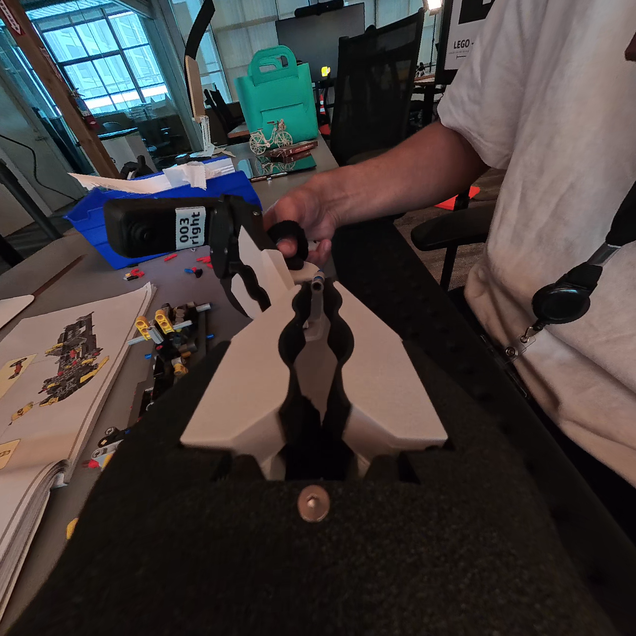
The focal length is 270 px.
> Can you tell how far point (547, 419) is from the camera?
217mm
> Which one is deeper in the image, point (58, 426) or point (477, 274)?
point (477, 274)
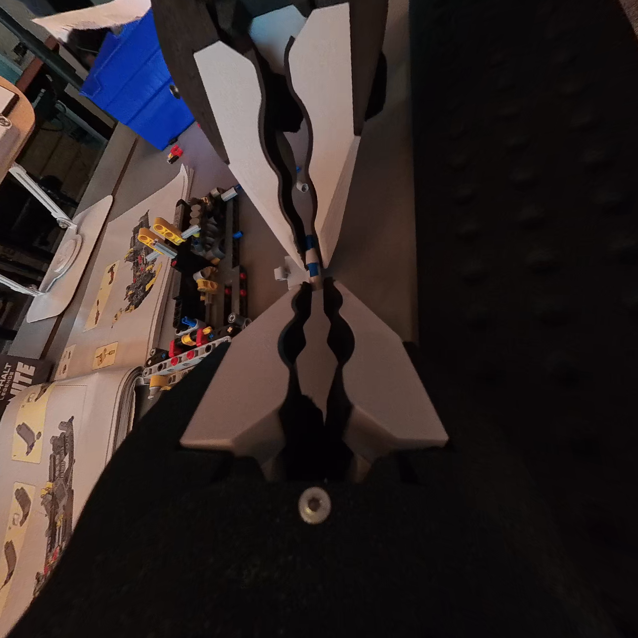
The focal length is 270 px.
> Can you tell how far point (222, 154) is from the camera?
126mm
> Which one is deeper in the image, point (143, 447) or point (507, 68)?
point (507, 68)
